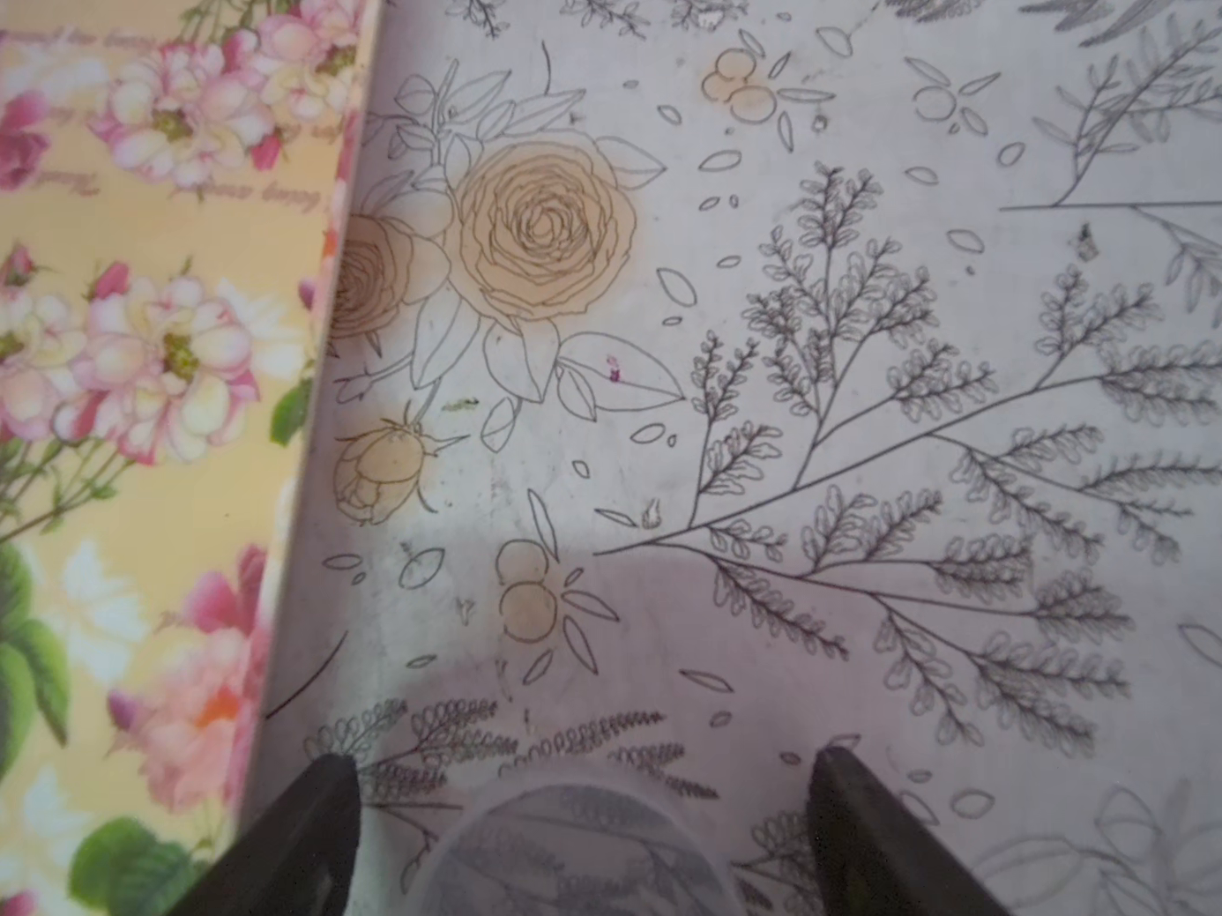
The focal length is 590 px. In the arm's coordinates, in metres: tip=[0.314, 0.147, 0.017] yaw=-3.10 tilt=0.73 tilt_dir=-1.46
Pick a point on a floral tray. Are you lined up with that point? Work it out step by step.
Floral tray: pixel (51, 127)
Spot straight below the gripper: (585, 781)
Offset right in the picture ≈ -0.119 m
Offset up in the picture ≈ 0.124 m
Picture right, in the arm's axes = (cos(yaw), sin(yaw)) = (cos(-3.10), sin(-3.10)) = (-0.999, -0.042)
Picture up, in the arm's axes = (-sin(yaw), cos(yaw)) = (0.042, -0.999)
Move = offset right × picture right + offset up × picture up = -0.119 × (-0.999, -0.042) + 0.124 × (0.042, -0.999) = (0.124, -0.119) m
New position = tip + move = (0.314, 0.147) + (0.124, -0.119) = (0.438, 0.028) m
Distance to move = √(0.124² + (-0.119)²) = 0.172 m
Lined up (within 0.02 m)? 0.172 ≥ 0.02, so no
